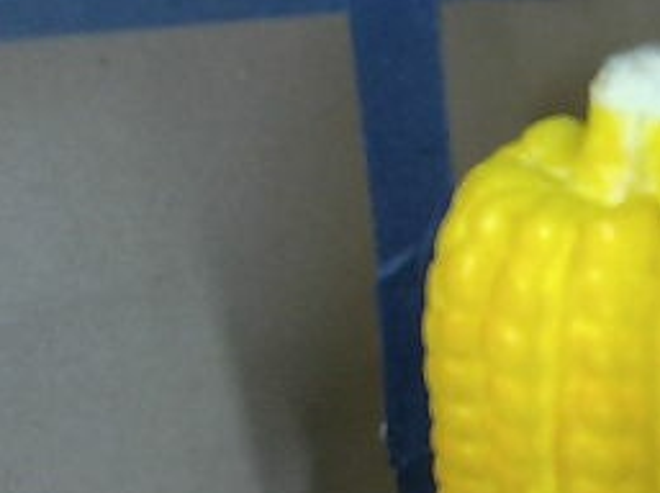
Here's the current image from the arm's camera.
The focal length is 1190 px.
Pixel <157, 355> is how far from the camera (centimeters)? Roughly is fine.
15 centimeters

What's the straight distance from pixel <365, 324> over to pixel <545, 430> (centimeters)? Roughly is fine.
5 centimeters

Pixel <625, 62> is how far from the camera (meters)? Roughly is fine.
0.11 meters

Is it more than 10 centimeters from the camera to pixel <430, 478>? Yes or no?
yes

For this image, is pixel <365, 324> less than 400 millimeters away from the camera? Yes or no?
yes

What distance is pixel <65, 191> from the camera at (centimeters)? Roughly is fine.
15 centimeters

